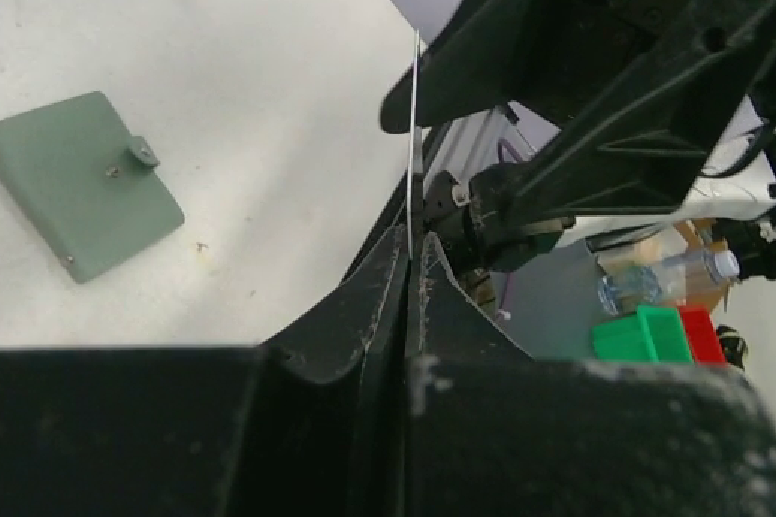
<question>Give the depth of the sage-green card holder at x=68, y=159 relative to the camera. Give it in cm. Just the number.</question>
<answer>35.9</answer>
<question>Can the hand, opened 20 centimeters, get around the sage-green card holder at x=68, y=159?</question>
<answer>yes</answer>
